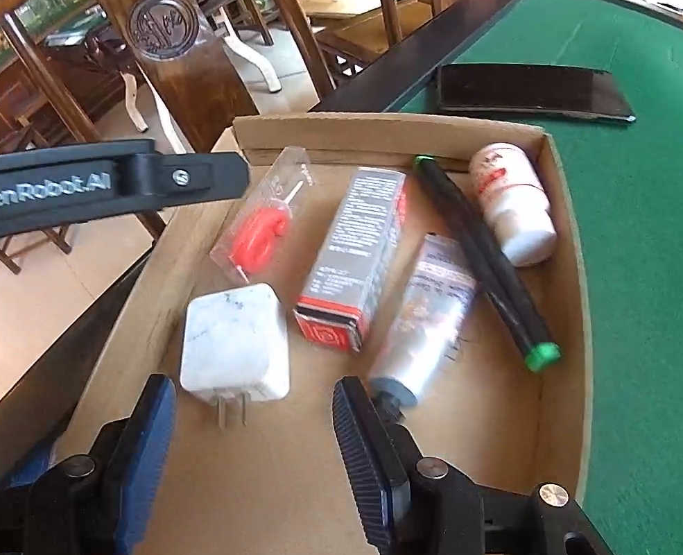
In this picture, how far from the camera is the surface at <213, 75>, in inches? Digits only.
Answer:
22.3
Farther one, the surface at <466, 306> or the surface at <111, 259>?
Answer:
surface at <111, 259>
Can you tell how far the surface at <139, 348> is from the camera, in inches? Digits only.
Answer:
7.9
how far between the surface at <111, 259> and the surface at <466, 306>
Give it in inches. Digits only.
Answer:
63.4
